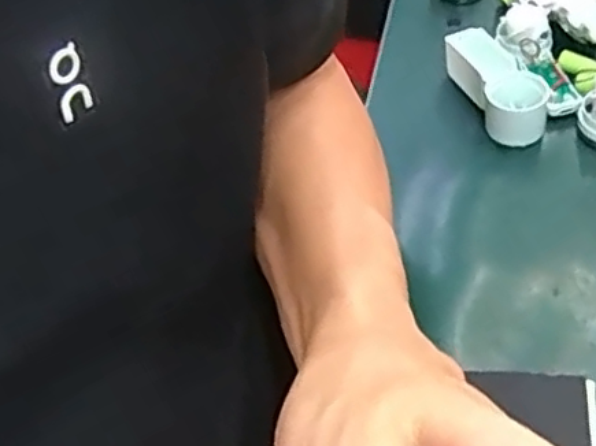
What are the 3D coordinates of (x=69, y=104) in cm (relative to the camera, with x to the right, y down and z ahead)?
(-7.1, -3.8, 27.4)

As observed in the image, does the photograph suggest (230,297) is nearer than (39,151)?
No

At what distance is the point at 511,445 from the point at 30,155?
0.173 m

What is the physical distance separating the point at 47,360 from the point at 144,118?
4.03 inches

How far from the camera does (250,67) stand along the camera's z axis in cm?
30.8

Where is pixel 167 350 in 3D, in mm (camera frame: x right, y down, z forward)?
(-55, 56, 375)

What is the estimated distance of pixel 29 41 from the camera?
0.256m

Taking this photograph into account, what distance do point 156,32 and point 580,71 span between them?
1.136 ft

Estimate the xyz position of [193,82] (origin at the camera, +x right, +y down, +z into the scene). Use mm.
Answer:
(-36, -51, 299)

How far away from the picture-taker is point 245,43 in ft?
0.986

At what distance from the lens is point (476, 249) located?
509 mm

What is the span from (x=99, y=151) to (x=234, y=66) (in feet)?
0.184

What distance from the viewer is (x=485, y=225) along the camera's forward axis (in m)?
0.510

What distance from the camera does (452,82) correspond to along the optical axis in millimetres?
557

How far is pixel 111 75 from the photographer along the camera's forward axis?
0.278m

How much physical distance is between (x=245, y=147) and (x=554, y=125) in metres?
0.262

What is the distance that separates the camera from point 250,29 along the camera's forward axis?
29.9 cm

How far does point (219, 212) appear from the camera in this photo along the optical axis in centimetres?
35.0

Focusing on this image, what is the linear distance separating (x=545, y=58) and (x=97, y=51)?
1.200 ft
